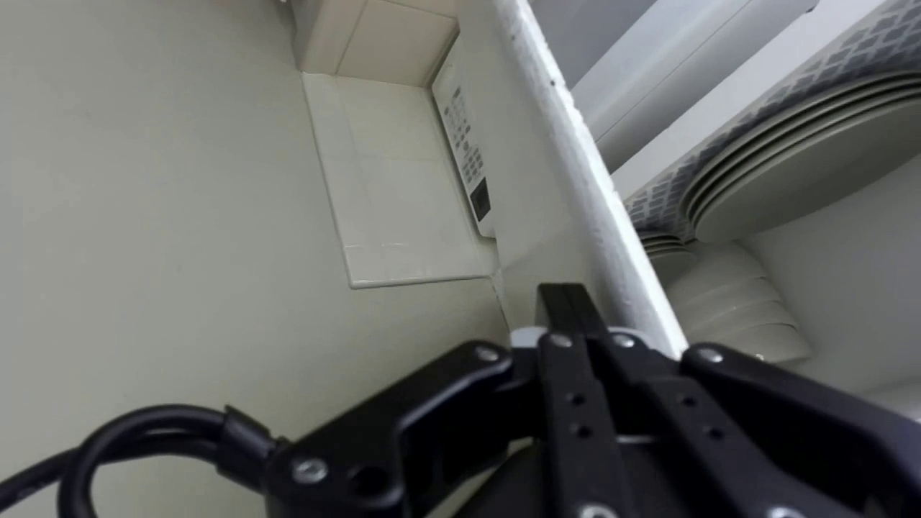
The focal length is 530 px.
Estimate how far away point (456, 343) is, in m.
0.72
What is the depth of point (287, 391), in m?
0.58
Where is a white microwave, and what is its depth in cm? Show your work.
Position in the image: (463, 141)
Edge pixels: (445, 60), (477, 231)
Apparent size = √((477 - 445)² + (231 - 60)²) = 174 px
Physical size ≈ 28.2 cm
Distance = focal length × physical size / apparent size = 530 × 28.2 / 174 = 85.9 cm
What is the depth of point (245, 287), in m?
0.61
